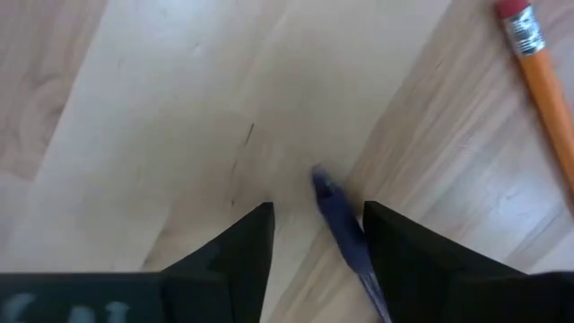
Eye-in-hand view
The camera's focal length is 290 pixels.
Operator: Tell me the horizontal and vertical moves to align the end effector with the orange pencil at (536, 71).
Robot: right by 6.4 cm and up by 5.2 cm
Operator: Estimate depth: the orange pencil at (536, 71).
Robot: 8.7 cm
